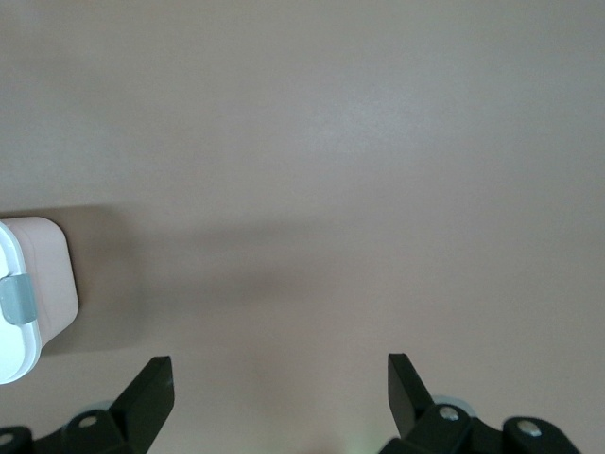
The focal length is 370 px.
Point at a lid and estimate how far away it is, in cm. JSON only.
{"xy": [20, 333], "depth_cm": 47.2}
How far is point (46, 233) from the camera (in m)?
0.559
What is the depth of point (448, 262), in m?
0.609
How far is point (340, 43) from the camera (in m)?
0.555
